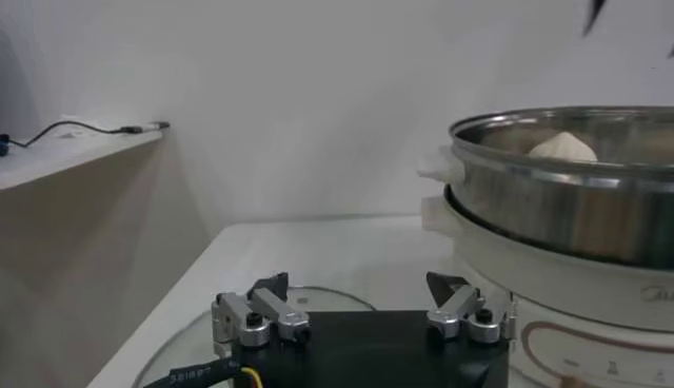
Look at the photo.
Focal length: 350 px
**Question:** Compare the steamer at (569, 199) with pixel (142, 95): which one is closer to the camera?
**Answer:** the steamer at (569, 199)

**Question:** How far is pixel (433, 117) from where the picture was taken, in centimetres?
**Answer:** about 63.5 centimetres

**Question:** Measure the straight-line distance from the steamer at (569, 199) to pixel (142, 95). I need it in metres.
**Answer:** about 0.720 metres

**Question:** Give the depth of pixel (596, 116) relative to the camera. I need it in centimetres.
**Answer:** about 43.5 centimetres

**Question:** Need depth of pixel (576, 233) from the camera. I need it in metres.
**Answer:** about 0.248 metres

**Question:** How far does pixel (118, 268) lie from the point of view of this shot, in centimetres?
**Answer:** about 80.4 centimetres

